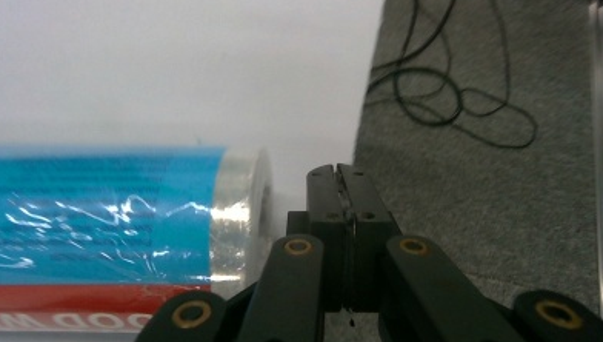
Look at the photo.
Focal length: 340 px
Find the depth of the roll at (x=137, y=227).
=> Around 0.105 m.
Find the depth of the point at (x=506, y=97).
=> Around 0.997 m.
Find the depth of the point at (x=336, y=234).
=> Around 0.078 m.
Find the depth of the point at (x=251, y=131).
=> Around 0.158 m.
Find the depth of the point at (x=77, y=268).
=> Around 0.107 m.
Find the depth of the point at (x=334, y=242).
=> Around 0.078 m.
